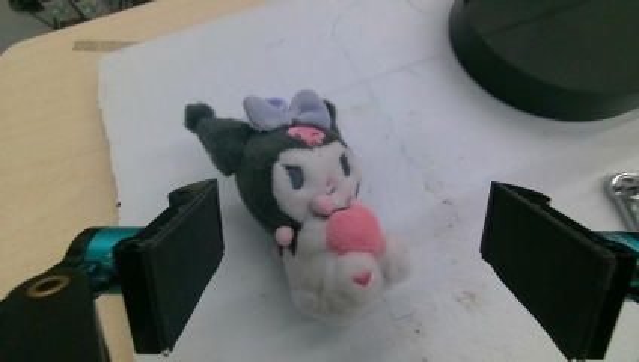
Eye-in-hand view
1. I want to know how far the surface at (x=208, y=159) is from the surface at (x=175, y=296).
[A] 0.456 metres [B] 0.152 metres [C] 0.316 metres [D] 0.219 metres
B
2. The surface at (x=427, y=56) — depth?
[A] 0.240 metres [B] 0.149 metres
A
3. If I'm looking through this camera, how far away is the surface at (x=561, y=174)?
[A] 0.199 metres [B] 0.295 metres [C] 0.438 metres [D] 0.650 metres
A
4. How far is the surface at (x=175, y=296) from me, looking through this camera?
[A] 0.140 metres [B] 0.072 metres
B
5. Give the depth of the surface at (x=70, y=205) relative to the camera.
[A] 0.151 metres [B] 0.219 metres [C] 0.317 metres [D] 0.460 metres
B
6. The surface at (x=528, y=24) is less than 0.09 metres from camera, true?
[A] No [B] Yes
A
